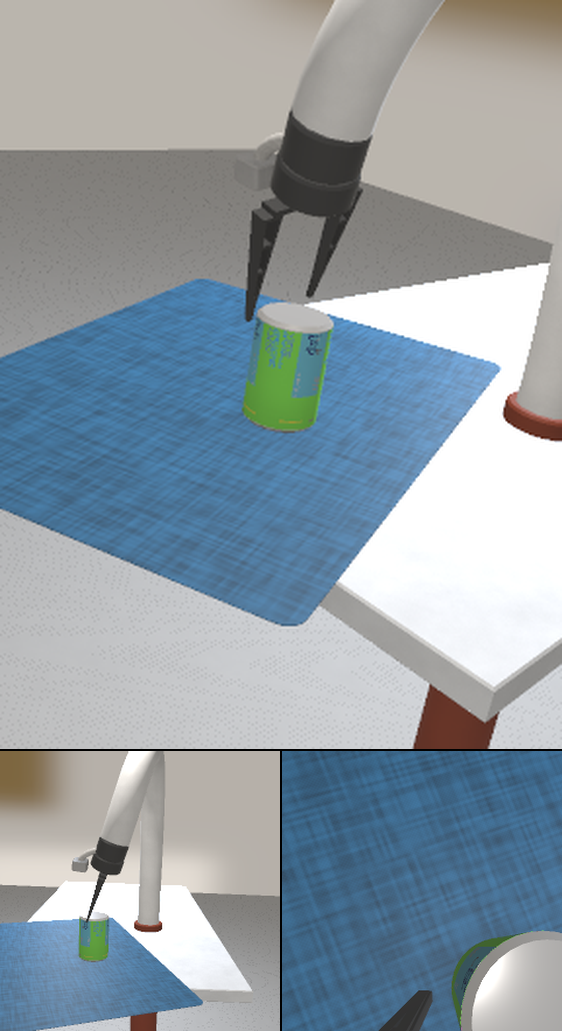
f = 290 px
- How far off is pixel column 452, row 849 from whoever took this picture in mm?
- 238 millimetres.
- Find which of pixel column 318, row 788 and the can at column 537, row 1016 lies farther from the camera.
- Pixel column 318, row 788.
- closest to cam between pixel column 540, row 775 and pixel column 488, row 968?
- Pixel column 488, row 968.
